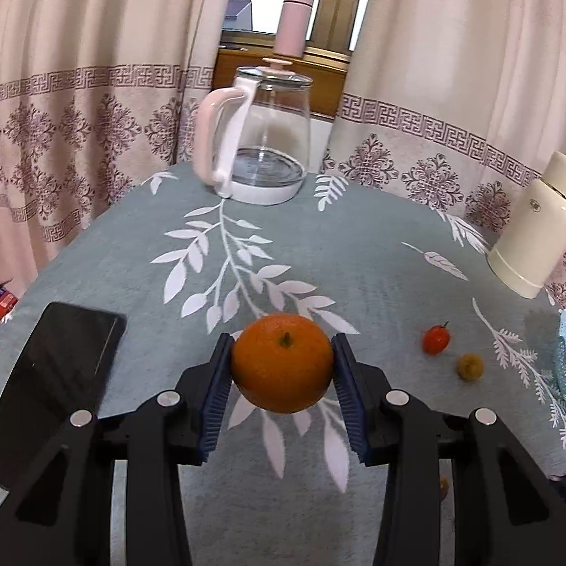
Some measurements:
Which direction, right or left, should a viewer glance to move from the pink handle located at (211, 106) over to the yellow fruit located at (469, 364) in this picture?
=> right
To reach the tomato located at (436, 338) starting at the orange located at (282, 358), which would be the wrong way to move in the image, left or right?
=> left
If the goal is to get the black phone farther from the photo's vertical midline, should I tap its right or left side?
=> right
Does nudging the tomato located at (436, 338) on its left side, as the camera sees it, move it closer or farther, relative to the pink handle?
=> farther
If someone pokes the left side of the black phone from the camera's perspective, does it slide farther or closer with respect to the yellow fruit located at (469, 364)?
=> closer
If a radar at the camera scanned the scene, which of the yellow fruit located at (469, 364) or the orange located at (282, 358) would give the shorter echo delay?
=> the orange
